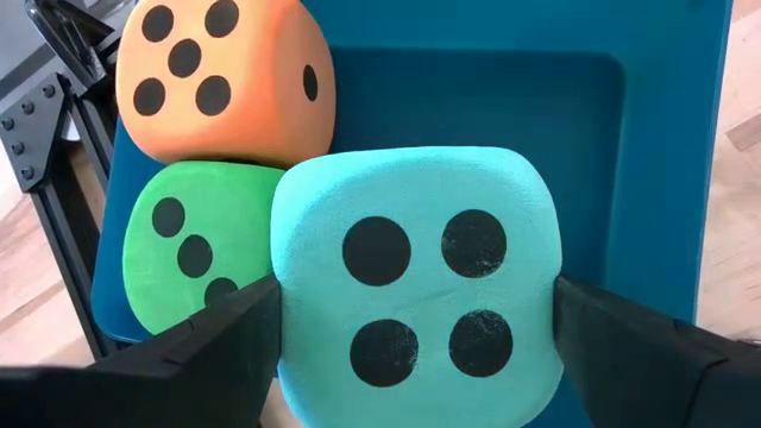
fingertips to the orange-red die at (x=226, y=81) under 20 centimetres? yep
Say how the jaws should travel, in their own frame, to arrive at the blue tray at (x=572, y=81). right: 8.9 centimetres, then up: 5.4 centimetres, then forward: 11.8 centimetres
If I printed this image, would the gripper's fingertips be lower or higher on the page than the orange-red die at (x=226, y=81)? lower
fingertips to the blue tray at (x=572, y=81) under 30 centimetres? yep
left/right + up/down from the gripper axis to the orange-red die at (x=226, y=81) left: 7.4 centimetres, then up: 5.4 centimetres
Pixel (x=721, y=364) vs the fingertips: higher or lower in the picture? lower
